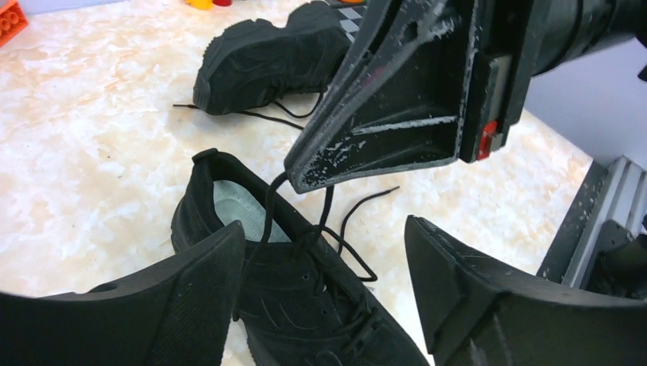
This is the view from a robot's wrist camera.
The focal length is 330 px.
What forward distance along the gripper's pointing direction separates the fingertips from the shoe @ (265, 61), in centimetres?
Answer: 26.5 centimetres.
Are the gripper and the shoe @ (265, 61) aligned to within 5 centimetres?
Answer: No.
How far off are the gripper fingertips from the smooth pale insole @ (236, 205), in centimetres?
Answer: 17.2 centimetres.
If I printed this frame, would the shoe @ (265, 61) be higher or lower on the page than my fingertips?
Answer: Higher.
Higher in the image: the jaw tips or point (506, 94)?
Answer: Point (506, 94).
